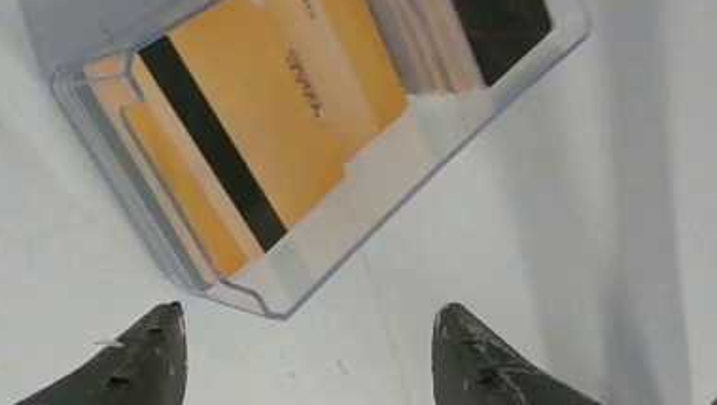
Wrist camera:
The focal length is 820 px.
The spot at pixel (x=390, y=169) closer than 70 centimeters to the lens? Answer yes or no.
yes

depth of the spot at pixel (x=114, y=6)
27.6 centimeters

How far from the spot at pixel (x=229, y=404) is the spot at pixel (x=683, y=288)?
34.7 centimeters

How far off is the spot at pixel (x=67, y=243) from whoever took this picture?
26.8 centimeters

Of the spot at pixel (x=683, y=288) and the spot at pixel (x=381, y=216), is the latter farther from the camera? Answer yes or no.
no

